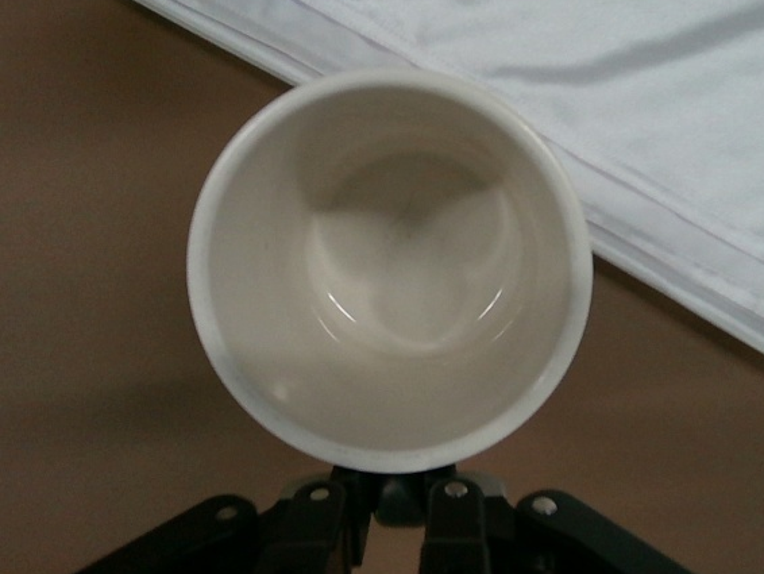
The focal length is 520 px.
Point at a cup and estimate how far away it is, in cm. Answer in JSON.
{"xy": [392, 249], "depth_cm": 19.5}
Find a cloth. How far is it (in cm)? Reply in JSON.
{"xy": [685, 66], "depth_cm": 25.7}
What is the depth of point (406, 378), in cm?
17.1
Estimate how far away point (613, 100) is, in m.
0.262
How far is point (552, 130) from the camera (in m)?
0.263
